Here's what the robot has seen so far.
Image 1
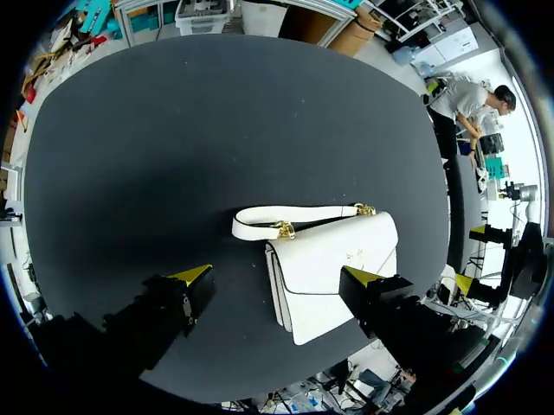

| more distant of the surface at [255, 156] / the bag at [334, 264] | surface at [255, 156] |
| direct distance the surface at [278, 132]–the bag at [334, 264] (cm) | 19.1 |
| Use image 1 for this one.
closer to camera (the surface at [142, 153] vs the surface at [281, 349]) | surface at [142, 153] |
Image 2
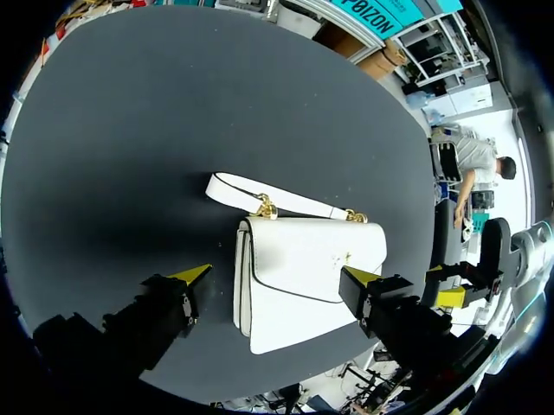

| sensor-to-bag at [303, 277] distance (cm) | 16.3 |
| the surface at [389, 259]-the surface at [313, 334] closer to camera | surface at [313, 334] |
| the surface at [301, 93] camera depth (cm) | 24.3 |
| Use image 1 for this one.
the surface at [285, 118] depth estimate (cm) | 25.1 |
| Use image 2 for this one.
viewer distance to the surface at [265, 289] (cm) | 14.8 |
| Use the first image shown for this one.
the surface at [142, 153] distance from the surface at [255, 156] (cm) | 15.5 |
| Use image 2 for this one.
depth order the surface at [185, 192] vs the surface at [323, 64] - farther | surface at [323, 64] |
